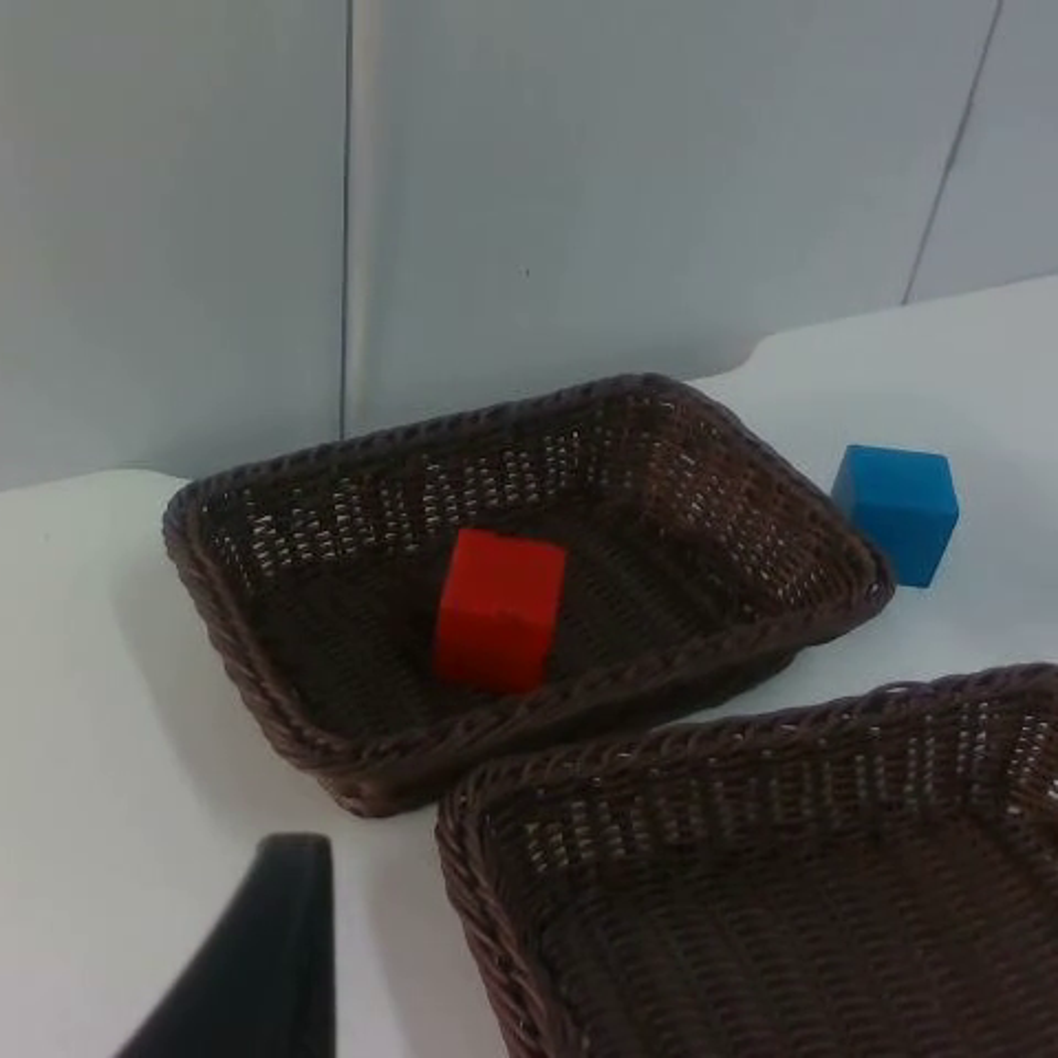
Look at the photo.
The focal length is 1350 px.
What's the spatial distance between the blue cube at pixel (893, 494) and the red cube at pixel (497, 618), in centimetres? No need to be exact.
23 centimetres
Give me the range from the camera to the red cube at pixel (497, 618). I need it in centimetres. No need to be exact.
56 centimetres
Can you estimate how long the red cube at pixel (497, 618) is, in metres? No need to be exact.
0.07 metres
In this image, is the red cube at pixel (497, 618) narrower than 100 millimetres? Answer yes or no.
Yes
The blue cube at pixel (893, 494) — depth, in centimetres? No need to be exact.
66 centimetres
